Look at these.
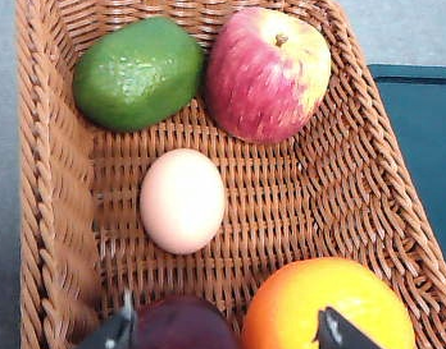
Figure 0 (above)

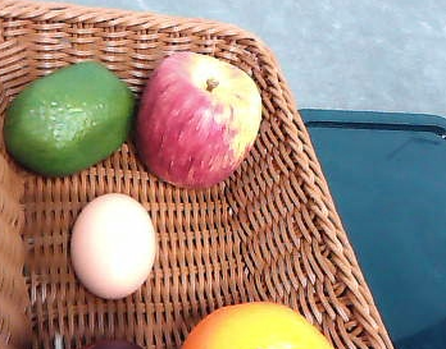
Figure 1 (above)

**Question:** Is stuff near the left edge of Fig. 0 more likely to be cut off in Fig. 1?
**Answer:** Yes

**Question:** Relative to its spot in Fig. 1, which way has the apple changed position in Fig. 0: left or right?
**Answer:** Right

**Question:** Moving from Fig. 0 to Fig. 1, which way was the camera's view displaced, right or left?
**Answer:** Right

